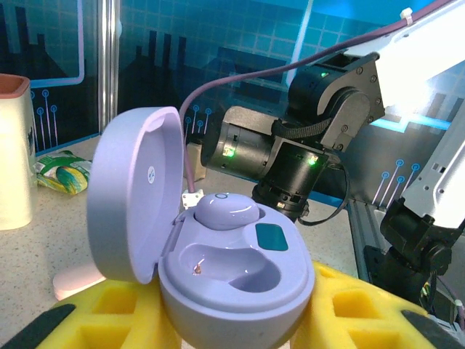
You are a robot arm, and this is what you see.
Estimate depth: the seated earbud.
81 mm.
Tell me how long the seated earbud is, end to end.
20 mm.
dist the charging case at [236, 280] to the seated earbud at [227, 211]?
20 mm.
Report the depth value at the charging case.
69 mm.
